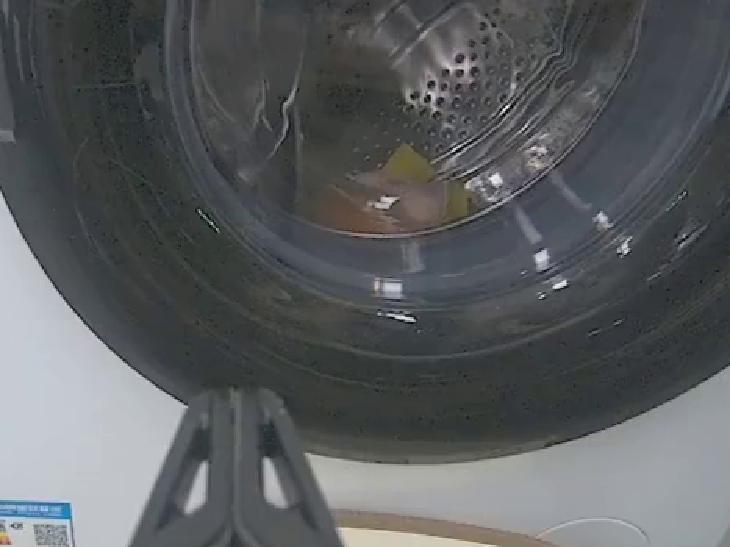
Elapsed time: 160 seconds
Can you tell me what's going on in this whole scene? A dark gripper points toward a white front-loading washing machine with a large, dark-rimmed round door. Through the glass you can see a perforated metal drum with something yellow and orange-brown at the bottom. Part of a blue-topped label with a QR code shows at the lower left.
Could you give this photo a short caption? A robot gripper faces the closed round door of a front-loading washing machine.
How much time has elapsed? 160 seconds
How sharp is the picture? Rather soft and grainy
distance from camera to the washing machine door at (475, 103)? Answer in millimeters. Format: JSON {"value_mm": 487}
